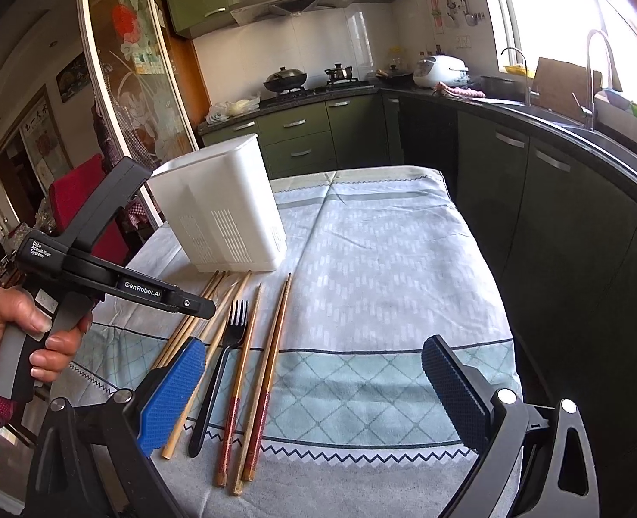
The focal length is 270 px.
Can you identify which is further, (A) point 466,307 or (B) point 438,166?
(B) point 438,166

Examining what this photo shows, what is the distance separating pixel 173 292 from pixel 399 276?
0.223 m

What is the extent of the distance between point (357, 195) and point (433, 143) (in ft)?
3.132

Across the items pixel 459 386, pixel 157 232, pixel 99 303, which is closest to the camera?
pixel 459 386

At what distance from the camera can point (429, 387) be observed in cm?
17.8

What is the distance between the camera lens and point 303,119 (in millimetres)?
1603

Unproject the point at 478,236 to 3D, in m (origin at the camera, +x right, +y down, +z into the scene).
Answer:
(0.673, -0.098, 0.968)

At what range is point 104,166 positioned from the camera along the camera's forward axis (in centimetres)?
95.1

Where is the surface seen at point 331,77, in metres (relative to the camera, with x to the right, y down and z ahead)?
(0.111, -1.361, 1.652)

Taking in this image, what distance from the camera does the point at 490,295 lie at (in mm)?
230

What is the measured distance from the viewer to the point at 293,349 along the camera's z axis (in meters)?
0.231

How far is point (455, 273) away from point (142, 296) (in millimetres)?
294

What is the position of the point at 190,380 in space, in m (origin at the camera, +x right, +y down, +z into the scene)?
(-0.053, 0.050, 0.092)

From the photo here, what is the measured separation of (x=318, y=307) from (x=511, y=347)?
0.635 feet

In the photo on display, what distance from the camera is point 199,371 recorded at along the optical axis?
0.330 feet

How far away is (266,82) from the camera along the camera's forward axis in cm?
160.0

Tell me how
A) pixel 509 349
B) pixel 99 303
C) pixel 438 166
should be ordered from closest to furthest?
pixel 509 349, pixel 99 303, pixel 438 166

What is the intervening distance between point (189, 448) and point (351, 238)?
30.4 cm

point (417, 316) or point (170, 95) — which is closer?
point (417, 316)

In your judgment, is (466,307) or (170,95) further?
(170,95)

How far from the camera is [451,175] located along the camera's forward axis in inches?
41.54

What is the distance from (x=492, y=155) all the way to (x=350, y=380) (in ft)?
2.959

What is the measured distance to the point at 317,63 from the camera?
1.781 metres
